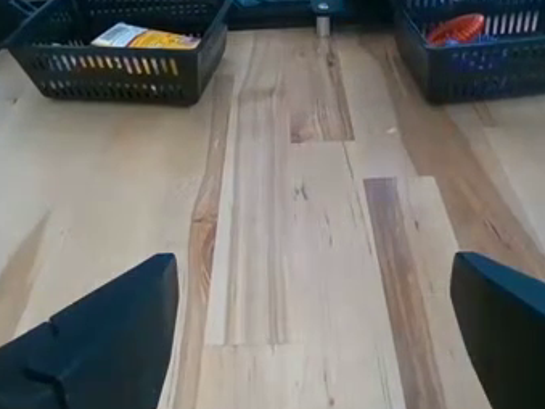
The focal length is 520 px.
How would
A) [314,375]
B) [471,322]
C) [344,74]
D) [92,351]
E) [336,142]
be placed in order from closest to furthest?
[92,351]
[471,322]
[314,375]
[336,142]
[344,74]

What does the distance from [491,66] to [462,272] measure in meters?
0.295

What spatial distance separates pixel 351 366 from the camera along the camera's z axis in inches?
9.23

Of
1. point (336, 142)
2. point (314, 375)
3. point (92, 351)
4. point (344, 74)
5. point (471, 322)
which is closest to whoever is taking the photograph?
point (92, 351)

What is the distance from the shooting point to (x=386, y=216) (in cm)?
29.9

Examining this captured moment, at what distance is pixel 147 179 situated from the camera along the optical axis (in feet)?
1.103

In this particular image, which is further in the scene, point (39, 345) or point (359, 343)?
point (359, 343)

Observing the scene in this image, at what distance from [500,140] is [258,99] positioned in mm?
175

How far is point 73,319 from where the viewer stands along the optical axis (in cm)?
7.5

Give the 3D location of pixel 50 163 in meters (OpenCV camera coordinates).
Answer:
(-0.151, -0.028, 0.355)

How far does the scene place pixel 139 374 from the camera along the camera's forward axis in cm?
8.3

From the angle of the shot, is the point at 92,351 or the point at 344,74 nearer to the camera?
the point at 92,351

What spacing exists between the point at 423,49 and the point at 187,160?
176mm

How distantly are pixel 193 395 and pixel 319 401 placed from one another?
0.177 ft

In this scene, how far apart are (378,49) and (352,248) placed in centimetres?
22.9

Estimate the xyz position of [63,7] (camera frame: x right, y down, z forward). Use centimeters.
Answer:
(-17.9, -16.9, 44.0)

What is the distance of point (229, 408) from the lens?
0.224 meters

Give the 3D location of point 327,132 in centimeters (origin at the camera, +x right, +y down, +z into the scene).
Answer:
(3.8, -5.0, 36.1)

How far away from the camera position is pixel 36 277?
0.925 feet

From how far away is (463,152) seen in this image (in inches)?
13.27

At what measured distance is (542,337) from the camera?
0.077m

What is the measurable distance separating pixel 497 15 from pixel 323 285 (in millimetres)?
309

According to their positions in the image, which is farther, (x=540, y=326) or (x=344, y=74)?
(x=344, y=74)
